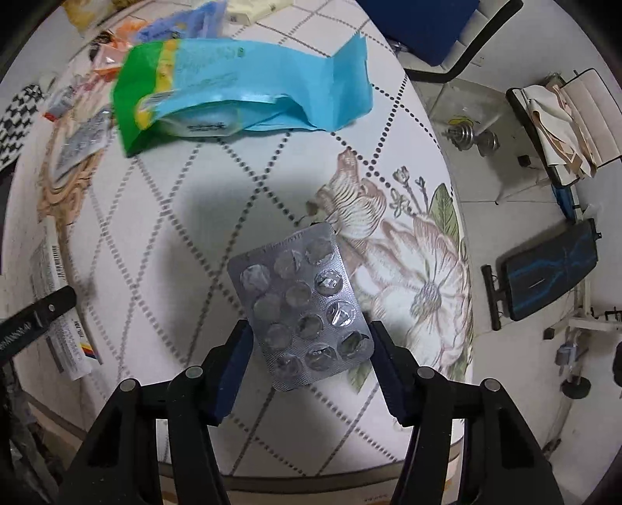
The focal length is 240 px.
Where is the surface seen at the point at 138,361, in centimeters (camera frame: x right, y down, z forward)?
(-11.3, 6.5, 12.1)

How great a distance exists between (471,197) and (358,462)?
1.081 meters

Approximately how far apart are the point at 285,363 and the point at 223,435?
76mm

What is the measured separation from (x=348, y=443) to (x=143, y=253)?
17.5 centimetres

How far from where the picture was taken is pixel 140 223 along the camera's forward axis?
124 millimetres

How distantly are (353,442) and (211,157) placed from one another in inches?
7.79

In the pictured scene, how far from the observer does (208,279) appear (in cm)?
12.3

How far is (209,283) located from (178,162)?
8.1 centimetres

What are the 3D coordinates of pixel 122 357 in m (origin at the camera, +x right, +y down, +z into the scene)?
(-0.130, 0.065, 0.121)

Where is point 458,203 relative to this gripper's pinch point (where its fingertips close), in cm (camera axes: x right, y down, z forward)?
(62.9, -29.1, 70.8)

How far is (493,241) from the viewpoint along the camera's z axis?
2.761 ft

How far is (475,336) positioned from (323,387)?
1.024 metres

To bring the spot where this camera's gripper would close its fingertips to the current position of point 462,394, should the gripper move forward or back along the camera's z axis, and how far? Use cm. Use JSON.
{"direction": "back", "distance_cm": 6.6}

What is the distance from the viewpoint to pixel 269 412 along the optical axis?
0.398ft

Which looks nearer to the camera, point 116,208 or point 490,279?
point 116,208

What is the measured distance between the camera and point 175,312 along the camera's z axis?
0.399 ft

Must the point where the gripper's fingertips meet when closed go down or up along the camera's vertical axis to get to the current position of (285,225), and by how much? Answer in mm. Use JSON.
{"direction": "up", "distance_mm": 57}

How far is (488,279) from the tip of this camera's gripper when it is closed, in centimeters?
103.4

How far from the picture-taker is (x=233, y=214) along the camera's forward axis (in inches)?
4.93

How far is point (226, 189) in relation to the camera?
12.6cm

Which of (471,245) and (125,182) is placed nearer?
(125,182)

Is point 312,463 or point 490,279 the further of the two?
point 490,279

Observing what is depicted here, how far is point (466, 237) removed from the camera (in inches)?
32.91

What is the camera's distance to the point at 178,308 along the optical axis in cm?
12.2

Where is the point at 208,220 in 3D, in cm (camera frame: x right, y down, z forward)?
(-5.6, -2.4, 12.5)
